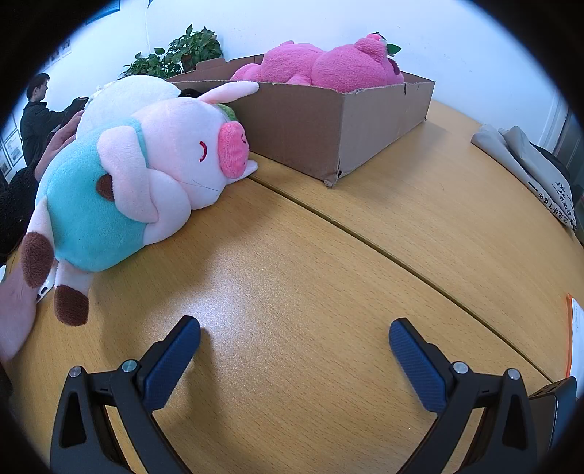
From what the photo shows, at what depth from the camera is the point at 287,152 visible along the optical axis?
7.88 inches

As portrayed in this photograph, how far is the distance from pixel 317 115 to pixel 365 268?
120mm

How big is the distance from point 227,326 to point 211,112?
5.84 inches

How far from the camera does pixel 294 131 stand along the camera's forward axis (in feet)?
0.570

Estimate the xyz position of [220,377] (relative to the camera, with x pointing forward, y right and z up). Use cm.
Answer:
(10.4, -3.9, -6.9)

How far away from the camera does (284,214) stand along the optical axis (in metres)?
0.176

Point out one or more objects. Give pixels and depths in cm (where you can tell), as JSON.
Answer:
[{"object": "white plush", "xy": [124, 95]}, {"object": "person", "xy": [37, 113]}, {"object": "bright pink plush", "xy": [329, 66]}, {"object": "pink pig plush", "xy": [139, 182], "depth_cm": 10.5}, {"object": "orange-edged paper", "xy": [577, 335]}, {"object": "cardboard box", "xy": [329, 128], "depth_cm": 15.2}]

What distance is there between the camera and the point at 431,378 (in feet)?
0.212

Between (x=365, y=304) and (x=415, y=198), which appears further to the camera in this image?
(x=415, y=198)

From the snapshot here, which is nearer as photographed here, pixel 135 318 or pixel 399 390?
pixel 399 390

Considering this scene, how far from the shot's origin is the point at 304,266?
14.8 centimetres

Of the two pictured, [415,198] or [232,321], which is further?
[415,198]

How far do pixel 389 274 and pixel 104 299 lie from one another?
0.701ft

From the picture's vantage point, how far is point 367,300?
133 mm

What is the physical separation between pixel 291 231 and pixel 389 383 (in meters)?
0.123

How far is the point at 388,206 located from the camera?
0.184 meters

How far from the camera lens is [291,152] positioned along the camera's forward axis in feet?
0.644

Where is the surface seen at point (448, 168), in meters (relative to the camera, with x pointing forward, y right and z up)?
(0.235, 0.210, 0.112)
